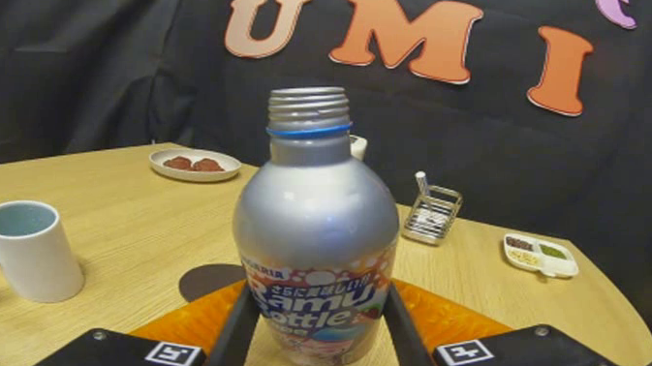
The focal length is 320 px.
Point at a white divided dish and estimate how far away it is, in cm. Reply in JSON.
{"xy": [540, 256], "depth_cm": 47.1}
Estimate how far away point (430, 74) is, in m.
0.72
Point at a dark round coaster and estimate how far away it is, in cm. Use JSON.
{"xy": [201, 281], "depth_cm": 28.7}
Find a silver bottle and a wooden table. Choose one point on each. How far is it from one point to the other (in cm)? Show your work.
Silver bottle: pixel (315, 220), depth ≈ 9.8 cm
Wooden table: pixel (130, 240), depth ≈ 33.0 cm
Difference across the image ≈ 23.2 cm
Depth difference = 33.0 − 9.8 = 23.2 cm
Distance = √(difference across the image² + depth difference²) = √(23.2² + 23.2²) = 32.8 cm
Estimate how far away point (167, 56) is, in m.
0.94
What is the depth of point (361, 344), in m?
0.13
